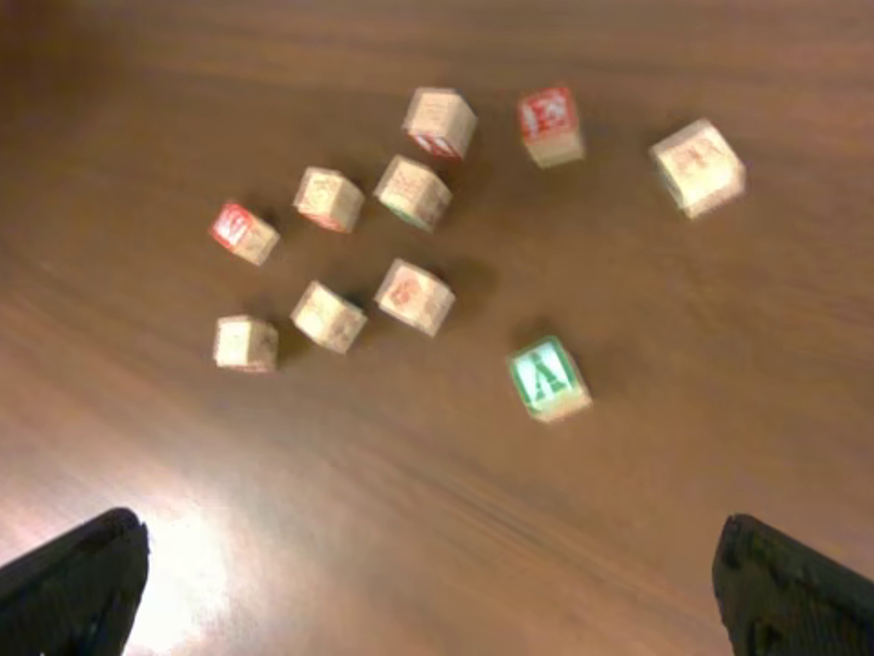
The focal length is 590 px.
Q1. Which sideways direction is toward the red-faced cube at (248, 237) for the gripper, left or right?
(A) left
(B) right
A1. A

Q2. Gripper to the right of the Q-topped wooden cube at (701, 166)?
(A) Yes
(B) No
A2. B

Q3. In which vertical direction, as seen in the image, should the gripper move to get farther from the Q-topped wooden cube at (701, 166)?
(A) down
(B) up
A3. A

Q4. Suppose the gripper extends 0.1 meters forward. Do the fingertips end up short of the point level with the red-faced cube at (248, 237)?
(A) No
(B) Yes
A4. B

